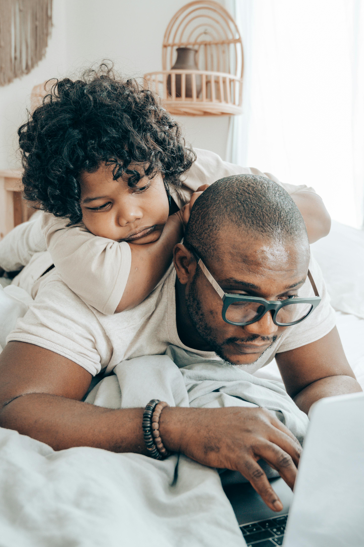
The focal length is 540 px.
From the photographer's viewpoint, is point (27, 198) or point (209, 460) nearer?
point (209, 460)

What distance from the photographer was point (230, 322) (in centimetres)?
94

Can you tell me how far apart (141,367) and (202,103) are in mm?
2287

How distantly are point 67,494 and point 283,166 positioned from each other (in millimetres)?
2827

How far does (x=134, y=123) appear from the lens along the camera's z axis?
110 cm

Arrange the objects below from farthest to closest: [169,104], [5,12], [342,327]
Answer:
[5,12], [169,104], [342,327]

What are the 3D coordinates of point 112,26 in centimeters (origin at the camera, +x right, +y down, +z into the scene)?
(-51, -181, 387)

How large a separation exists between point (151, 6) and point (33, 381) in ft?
11.3

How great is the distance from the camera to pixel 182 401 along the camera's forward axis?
0.93 metres

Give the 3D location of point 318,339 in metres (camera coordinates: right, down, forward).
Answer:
(0.29, 0.14, 1.15)

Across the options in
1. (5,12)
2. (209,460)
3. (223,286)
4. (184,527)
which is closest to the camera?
(184,527)

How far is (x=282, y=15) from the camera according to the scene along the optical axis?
9.95 feet

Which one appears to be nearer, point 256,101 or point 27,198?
point 27,198

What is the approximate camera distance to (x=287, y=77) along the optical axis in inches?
120

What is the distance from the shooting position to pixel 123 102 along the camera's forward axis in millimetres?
1106

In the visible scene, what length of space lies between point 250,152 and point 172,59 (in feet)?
2.79

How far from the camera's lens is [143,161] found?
1061 mm

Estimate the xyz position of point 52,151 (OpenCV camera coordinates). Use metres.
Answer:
(-0.26, -0.24, 1.07)

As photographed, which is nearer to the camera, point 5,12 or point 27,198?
point 27,198

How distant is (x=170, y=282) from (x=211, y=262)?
6.4 inches

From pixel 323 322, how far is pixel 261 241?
1.10 feet

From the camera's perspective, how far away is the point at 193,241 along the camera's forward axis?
1.05 meters

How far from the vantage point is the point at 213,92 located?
2.97 m
